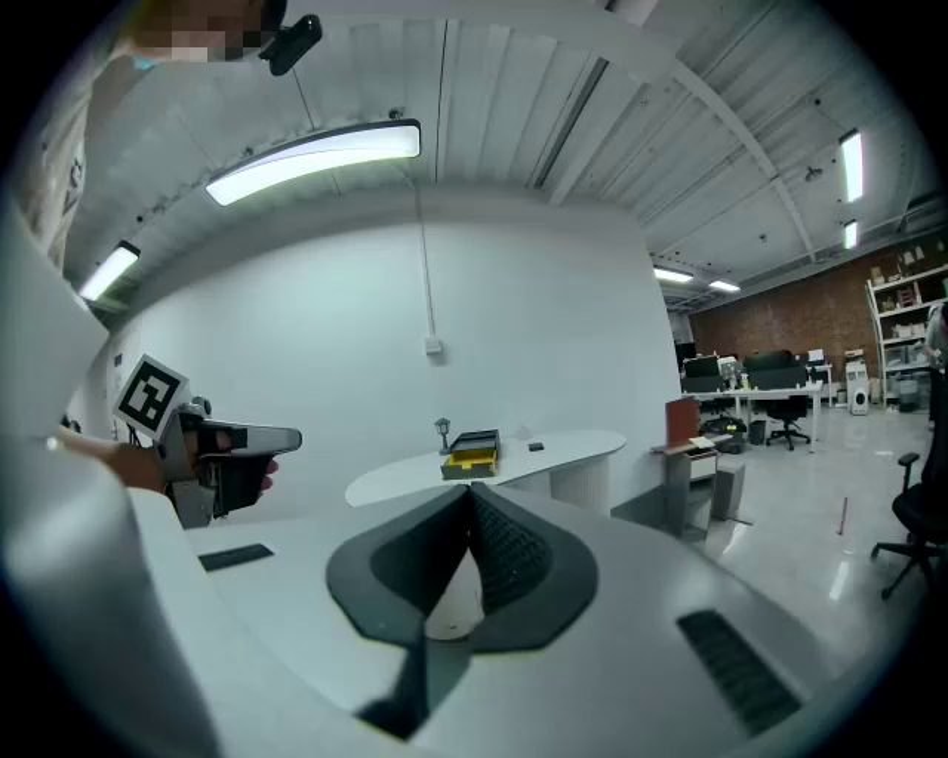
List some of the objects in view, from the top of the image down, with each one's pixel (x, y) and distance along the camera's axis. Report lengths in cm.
- yellow and black box: [474, 455]; 92.5 cm
- white desk: [572, 468]; 88.5 cm

